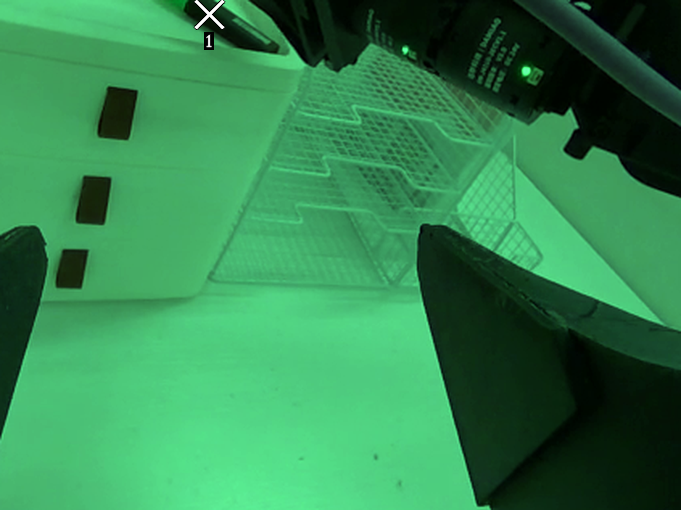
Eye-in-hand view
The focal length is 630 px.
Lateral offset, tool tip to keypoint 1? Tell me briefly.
Approximately 2.3 centimeters left.
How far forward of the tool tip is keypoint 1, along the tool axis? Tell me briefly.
29.8 centimeters forward.
